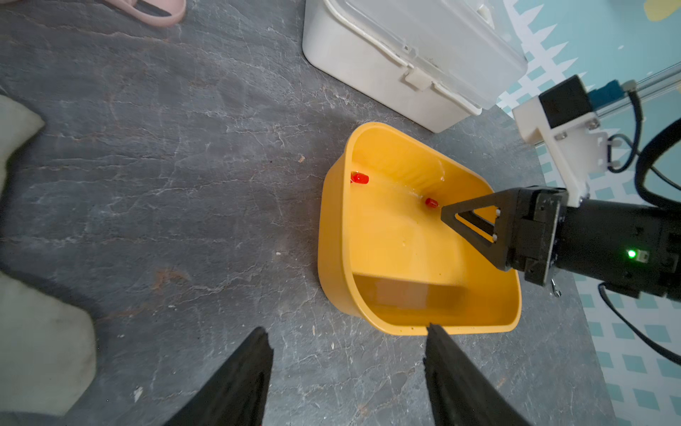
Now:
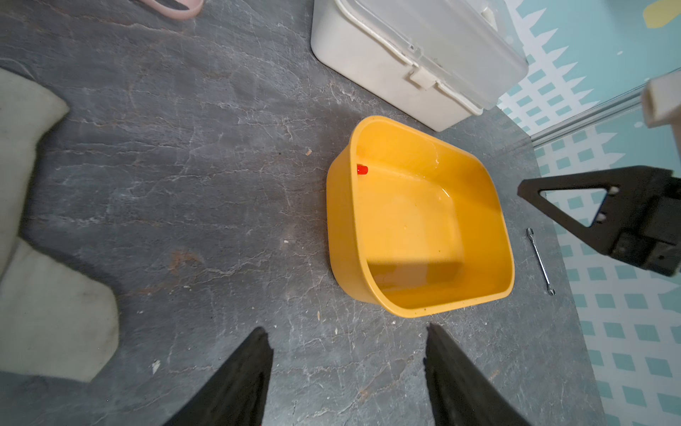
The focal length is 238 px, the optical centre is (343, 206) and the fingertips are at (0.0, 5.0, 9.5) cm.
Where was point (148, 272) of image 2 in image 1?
[129, 293]
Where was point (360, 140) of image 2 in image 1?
[357, 146]
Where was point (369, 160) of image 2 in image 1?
[369, 169]
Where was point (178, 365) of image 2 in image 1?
[162, 391]
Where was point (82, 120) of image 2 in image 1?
[59, 135]
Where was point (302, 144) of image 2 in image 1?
[294, 151]
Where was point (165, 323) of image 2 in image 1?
[148, 346]
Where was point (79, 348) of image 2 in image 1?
[52, 378]
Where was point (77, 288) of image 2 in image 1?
[50, 314]
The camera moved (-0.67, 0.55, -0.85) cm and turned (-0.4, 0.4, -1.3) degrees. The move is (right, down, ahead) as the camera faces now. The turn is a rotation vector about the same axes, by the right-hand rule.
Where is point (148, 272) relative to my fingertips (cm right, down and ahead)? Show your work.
Same point in image 1: (129, 293)
Lens distortion: small
Corrected for the turn = (129, 293) rotated by (0.4, -0.4, 1.3) degrees = (125, 287)
Disparity in x = 125 - 148 = -23 px
Pixels from centre = 125 - 343 = -218 px
Depth = (focal length × move right - pixels from centre × move ahead) / disparity = (238 × (-0.67) - (-218) × (-0.85)) / (-23) = (-159.46 - 185.3) / (-23) = -344.76 / (-23) = 15.0 cm
Right of the camera ≈ -12.3 cm
Down from the camera ≈ 3.9 cm
Offset = (right, down, depth) - fingertips = (-12.3, 3.9, 15.0) - (0.0, 5.0, 9.5) = (-12.3, -1.1, 5.5) cm
Between the fingers? no
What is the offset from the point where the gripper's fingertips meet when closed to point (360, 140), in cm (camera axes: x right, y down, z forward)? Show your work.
Same point in image 1: (357, 146)
Lens distortion: small
Corrected for the turn = (357, 146) rotated by (0.4, -0.4, 1.3) degrees = (357, 145)
Disparity in y = 145 - 140 = 5 px, too small to triangulate
Depth ≈ 23.0 cm
Right of the camera ≈ 1.7 cm
Down from the camera ≈ -6.0 cm
Offset = (right, down, depth) - fingertips = (1.7, -6.0, 23.0) - (0.0, 5.0, 9.5) = (1.7, -11.0, 13.5) cm
Between the fingers? no
